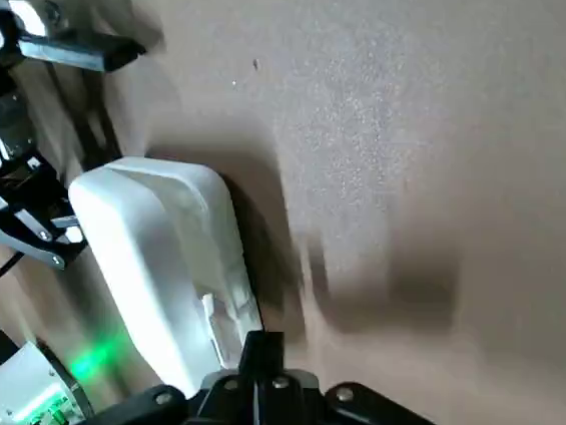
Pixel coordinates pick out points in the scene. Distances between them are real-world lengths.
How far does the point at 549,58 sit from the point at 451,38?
0.02 meters

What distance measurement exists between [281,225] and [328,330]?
51 millimetres

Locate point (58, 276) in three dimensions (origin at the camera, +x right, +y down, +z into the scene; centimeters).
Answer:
(-24.3, 6.9, 42.2)

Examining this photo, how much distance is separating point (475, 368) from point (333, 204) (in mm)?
71

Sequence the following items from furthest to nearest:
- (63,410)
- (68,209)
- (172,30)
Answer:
(63,410)
(68,209)
(172,30)

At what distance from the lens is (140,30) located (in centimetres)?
15.5

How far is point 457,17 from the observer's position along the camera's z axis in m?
0.09

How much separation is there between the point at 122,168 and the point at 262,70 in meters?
0.08

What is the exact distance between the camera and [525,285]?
4.04 inches

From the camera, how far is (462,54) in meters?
0.09

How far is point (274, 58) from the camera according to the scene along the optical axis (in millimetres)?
121

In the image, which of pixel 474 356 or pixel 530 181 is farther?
pixel 474 356

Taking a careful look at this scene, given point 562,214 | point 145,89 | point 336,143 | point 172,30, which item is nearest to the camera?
point 562,214

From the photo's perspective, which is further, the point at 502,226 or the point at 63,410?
the point at 63,410

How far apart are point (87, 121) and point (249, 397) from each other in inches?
7.10

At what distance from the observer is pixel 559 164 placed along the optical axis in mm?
85

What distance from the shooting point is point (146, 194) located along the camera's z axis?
0.15m

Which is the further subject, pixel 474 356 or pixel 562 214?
pixel 474 356

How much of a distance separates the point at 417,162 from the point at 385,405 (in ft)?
0.21

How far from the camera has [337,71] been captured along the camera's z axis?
0.361 ft

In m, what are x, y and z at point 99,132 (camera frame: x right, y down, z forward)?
(-0.102, -0.044, 0.216)

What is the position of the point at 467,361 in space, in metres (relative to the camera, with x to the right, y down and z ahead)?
(0.061, 0.049, 0.126)

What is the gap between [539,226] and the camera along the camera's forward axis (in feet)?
0.31
